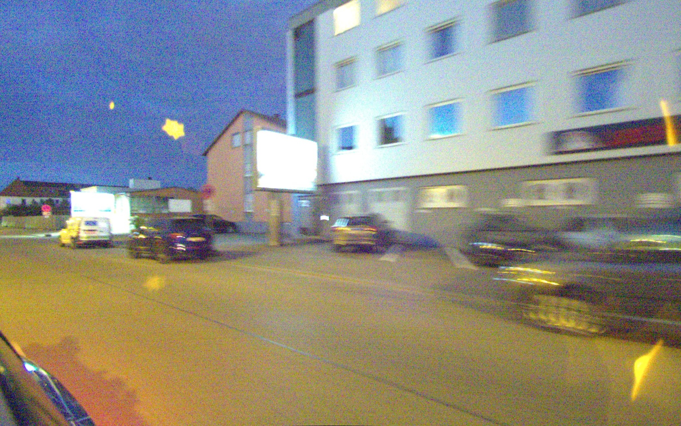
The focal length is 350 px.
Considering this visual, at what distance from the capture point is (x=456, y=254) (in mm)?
11944

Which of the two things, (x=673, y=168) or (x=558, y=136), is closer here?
(x=673, y=168)

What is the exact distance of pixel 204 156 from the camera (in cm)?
3617

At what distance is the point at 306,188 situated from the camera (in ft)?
60.3

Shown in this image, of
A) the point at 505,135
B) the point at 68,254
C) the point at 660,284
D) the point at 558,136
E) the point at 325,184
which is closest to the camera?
the point at 660,284

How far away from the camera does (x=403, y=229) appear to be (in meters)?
16.6

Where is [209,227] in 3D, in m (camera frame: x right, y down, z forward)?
(-4.73, 0.57, 13.26)

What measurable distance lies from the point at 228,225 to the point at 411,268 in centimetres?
2393

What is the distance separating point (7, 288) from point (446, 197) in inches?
563

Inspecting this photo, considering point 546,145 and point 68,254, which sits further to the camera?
point 68,254

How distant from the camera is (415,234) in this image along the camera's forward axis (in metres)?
16.1

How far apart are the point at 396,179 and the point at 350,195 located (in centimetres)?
282

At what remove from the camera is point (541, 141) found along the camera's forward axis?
1266 centimetres

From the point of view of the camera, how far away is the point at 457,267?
9538 millimetres

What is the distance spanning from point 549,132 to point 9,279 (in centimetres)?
1653

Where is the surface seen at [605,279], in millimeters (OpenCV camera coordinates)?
(3401, 830, 4455)

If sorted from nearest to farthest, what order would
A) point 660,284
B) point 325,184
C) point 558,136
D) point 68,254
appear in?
point 660,284
point 558,136
point 68,254
point 325,184

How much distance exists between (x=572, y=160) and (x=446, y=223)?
5.04 metres

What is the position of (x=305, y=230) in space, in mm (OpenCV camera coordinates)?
(-1866, 1115, 22021)

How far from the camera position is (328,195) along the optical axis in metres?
19.5

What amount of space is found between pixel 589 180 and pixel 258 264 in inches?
453

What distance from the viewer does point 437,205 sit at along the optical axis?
1546 centimetres

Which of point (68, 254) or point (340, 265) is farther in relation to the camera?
point (68, 254)
